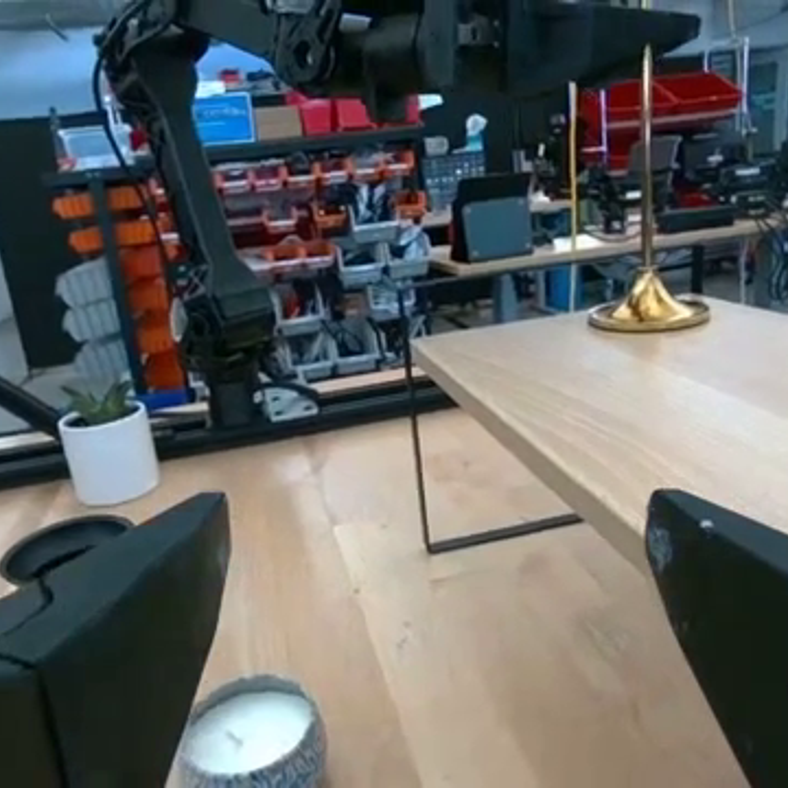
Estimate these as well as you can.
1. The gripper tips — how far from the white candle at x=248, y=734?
22.8 centimetres
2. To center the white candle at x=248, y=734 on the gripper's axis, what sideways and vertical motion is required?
6.1 centimetres left and 17.8 centimetres down
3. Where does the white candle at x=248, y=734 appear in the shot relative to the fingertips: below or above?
below
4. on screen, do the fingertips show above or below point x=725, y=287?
below
